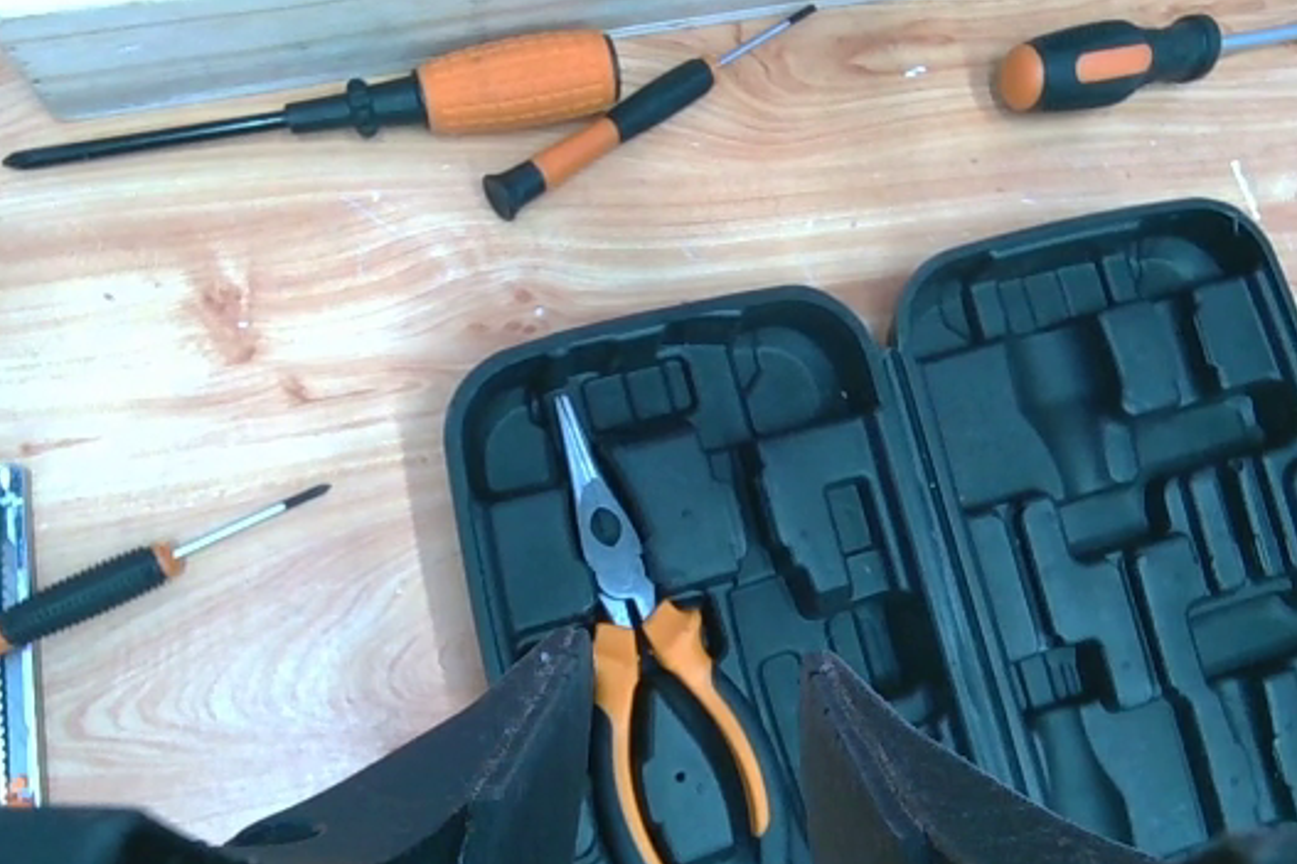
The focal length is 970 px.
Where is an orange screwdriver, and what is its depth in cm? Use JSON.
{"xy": [542, 80], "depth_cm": 30.4}
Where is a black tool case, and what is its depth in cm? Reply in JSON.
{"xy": [1057, 518], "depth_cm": 33.8}
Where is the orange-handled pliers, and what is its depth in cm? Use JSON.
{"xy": [609, 537], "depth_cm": 30.1}
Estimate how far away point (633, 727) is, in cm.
29.6
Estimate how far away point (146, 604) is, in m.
0.28
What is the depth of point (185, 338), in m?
0.29
